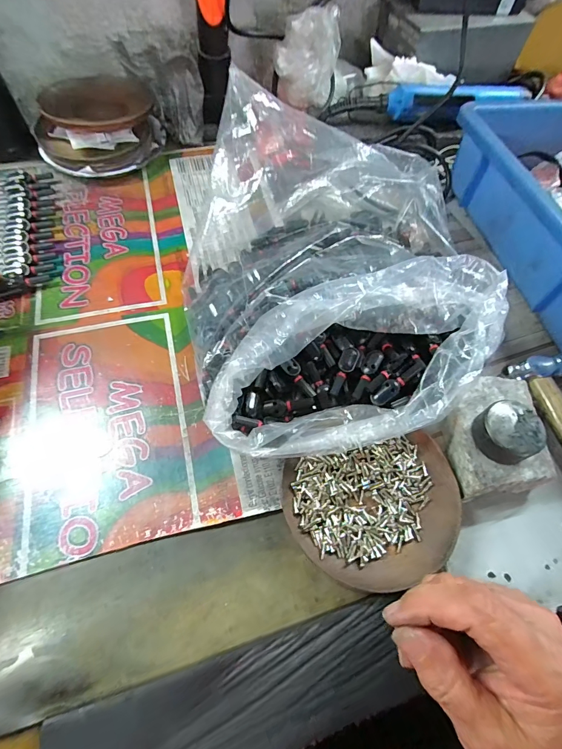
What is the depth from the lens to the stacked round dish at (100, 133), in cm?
41.5
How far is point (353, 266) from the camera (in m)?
0.24
